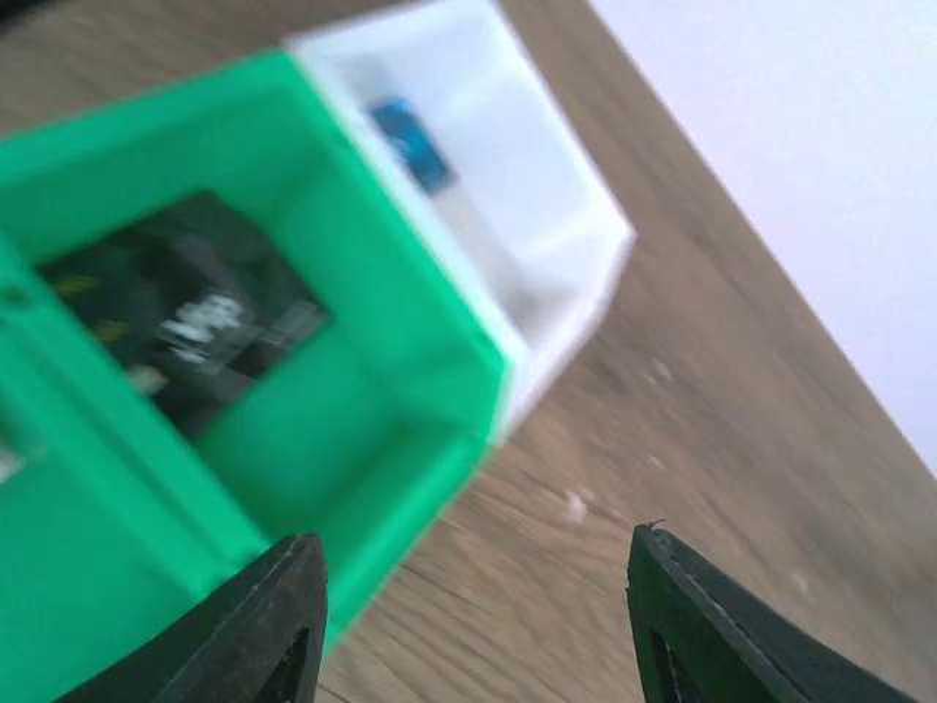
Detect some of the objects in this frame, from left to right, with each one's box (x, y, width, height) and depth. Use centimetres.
- green plastic bin: [0, 51, 507, 651], 26.7 cm
- green plastic bin: [0, 316, 265, 387], 19.7 cm
- black package: [41, 193, 287, 245], 22.6 cm
- white plastic bin: [287, 0, 347, 438], 32.7 cm
- blue object: [369, 98, 85, 98], 31.2 cm

